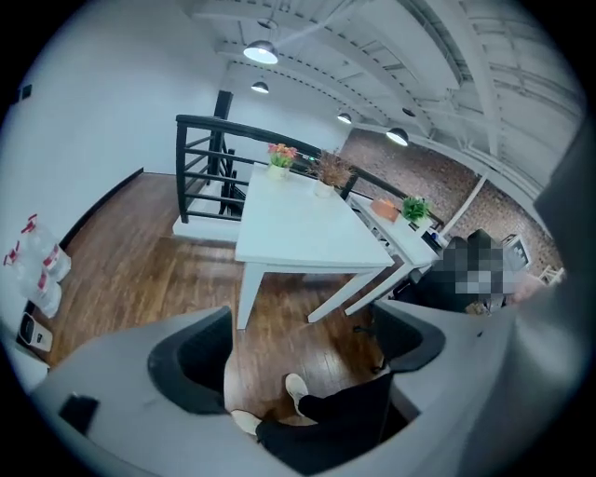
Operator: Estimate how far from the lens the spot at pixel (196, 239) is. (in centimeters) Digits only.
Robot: 115.1
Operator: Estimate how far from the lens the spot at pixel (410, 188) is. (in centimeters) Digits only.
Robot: 355.5
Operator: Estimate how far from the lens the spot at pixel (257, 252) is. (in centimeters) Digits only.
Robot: 34.2
